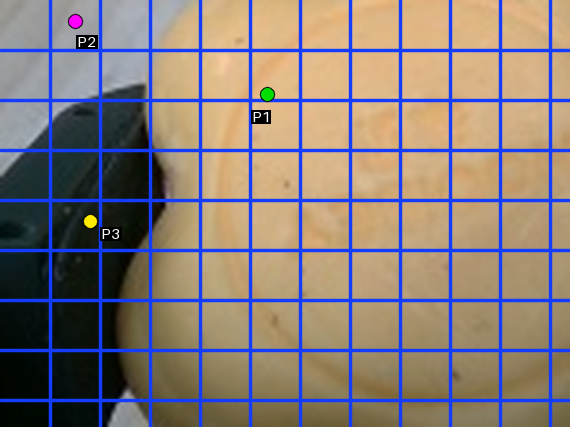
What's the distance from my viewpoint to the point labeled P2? 154 mm
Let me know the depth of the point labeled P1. 61 mm
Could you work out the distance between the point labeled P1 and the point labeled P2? 104 mm
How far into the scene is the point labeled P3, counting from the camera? 71 mm
